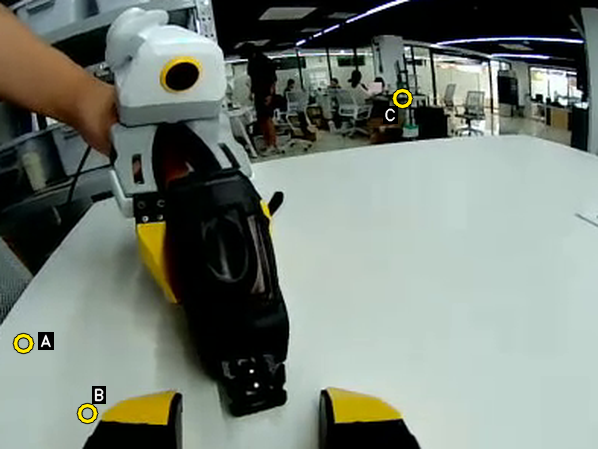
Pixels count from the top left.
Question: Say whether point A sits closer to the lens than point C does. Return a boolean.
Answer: True

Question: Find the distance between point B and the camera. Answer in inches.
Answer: 4.3

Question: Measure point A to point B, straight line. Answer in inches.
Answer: 3.9

